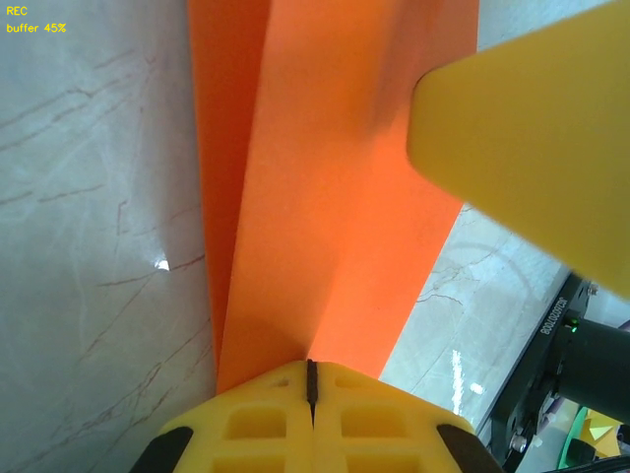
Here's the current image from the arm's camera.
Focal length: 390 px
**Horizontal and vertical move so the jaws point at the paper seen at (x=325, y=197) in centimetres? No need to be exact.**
0 cm right and 4 cm up, then it's aligned.

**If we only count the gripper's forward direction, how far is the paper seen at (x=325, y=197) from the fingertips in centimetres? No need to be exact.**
About 1 cm, forward only.

